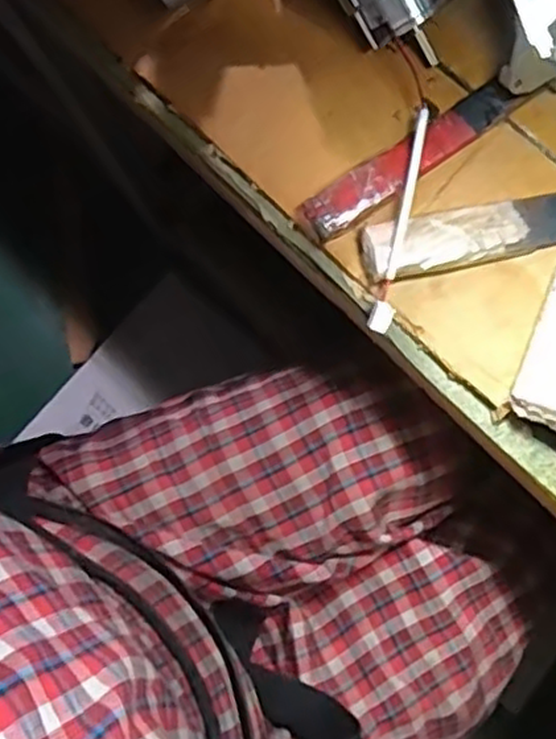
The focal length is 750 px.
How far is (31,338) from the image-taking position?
45.95 inches

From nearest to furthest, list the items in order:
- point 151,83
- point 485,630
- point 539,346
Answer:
point 539,346 → point 151,83 → point 485,630

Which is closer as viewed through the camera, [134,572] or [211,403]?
[134,572]

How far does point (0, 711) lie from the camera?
0.24 m

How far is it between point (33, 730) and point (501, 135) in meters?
0.34

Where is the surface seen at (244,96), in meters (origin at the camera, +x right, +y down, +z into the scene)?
(-0.018, -0.150, 0.408)

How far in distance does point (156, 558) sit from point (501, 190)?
0.976ft

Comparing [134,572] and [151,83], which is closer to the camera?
[151,83]

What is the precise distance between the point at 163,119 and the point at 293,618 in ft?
1.05

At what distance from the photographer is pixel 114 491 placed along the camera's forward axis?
49.1cm

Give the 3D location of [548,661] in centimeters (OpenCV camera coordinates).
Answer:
(34.7, 37.4, 97.5)

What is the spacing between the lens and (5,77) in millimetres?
932

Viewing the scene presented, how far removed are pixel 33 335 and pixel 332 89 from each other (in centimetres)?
86.2

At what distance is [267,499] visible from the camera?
1.580ft

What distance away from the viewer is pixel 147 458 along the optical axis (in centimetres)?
50.0

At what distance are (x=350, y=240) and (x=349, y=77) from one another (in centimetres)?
10.0

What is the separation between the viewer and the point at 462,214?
373 mm

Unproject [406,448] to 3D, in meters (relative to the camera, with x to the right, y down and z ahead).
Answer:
(0.080, 0.049, 0.473)

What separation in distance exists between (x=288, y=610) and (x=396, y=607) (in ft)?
0.24

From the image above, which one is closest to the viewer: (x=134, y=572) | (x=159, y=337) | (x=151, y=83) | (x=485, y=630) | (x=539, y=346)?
(x=539, y=346)

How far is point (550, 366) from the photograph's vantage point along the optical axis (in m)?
0.35

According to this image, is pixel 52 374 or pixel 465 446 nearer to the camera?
pixel 465 446

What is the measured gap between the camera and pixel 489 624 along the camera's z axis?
1.699 feet
